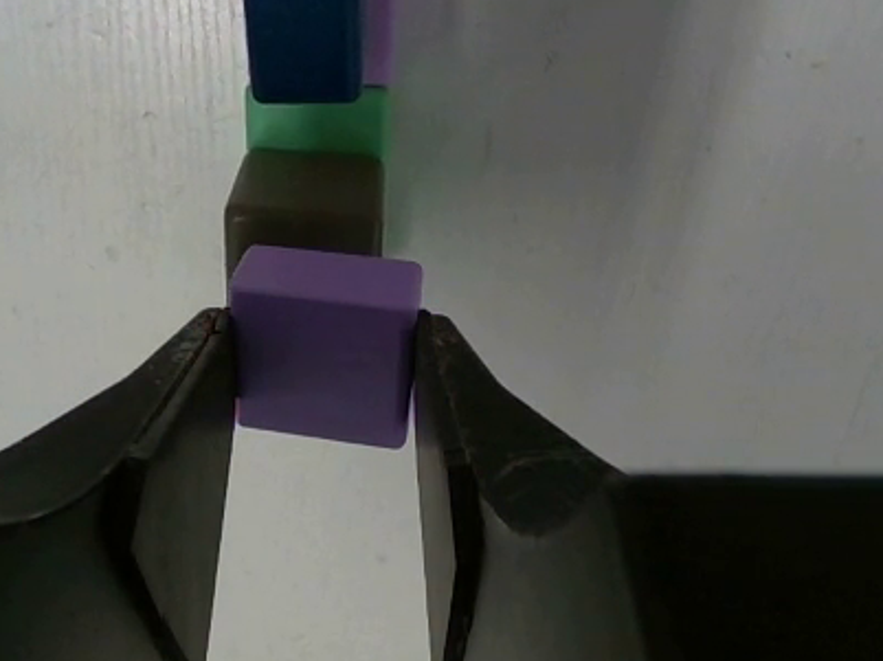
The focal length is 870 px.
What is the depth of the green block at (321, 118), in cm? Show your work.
True size ≈ 2.9 cm
Opposite edges: (247, 112), (385, 124)
Size in pixels = sqrt((385 - 247)^2 + (124 - 112)^2) = 139 px
Distance = focal length * true size / size in pixels = 870 * 2.9 / 139 = 18.2 cm
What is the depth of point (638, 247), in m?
0.22
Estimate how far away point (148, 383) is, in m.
0.11
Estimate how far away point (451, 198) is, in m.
0.22
